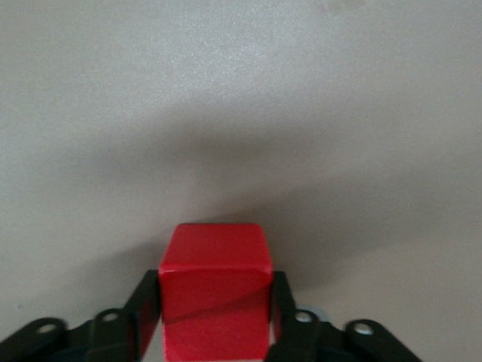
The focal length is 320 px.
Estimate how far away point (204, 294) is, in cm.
14.0
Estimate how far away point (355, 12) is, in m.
0.163
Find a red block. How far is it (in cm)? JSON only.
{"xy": [215, 268], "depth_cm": 13.9}
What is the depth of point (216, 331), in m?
0.145
